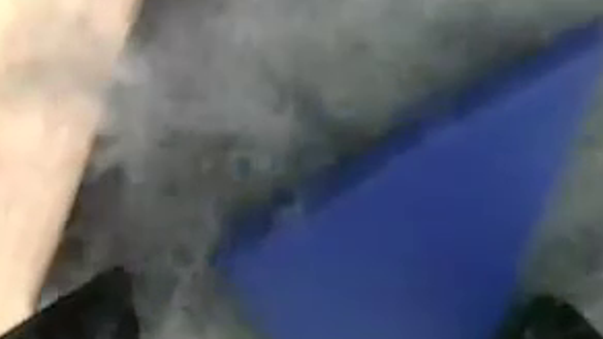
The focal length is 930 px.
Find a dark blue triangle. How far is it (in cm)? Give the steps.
Location: (418, 259)
Endpoints: (301, 190), (517, 278)
Span in pixels = √((517 - 301)² + (278 - 190)²) = 233 px
Real span ≈ 2.8 cm
Depth = focal length · real span / span in pixels = 930 · 2.8 / 233 = 11.2 cm
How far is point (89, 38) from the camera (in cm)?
9.5
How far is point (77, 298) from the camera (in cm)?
11.4
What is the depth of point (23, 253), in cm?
10.5
